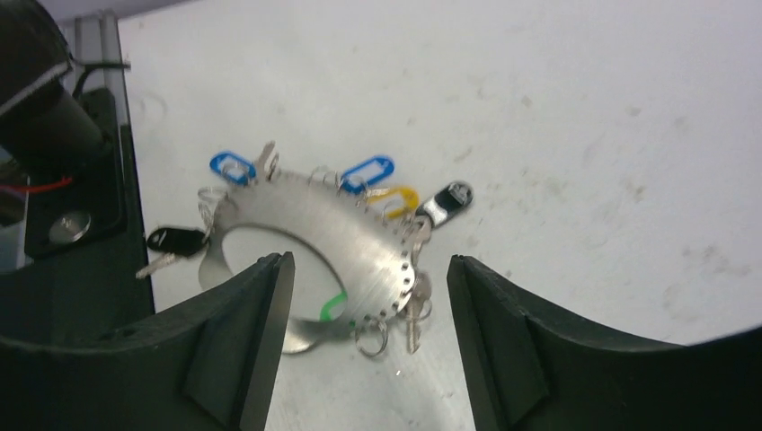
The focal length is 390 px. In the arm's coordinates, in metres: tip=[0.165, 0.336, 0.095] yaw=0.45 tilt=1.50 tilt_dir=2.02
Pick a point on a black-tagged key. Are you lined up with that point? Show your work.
Black-tagged key: at (183, 241)
Where the gripper would land, going straight down: (386, 348)
Gap right in the picture ≈ -0.150 m
Gap up in the picture ≈ 0.081 m
Picture right, in the arm's axes = (cos(yaw), sin(yaw)) = (cos(0.45), sin(0.45)) = (0.900, 0.435)
Picture up, in the arm's axes = (-sin(yaw), cos(yaw)) = (-0.435, 0.900)
Move = gap right × picture right + gap up × picture up = -0.150 × (0.900, 0.435) + 0.081 × (-0.435, 0.900) = (-0.170, 0.008) m
Goal = tip + move = (0.165, 0.336) + (-0.170, 0.008) = (-0.005, 0.344) m
Length of the move = √((-0.170)² + 0.008²) = 0.170 m
Lined up (within 0.02 m)? 0.170 ≥ 0.02, so no
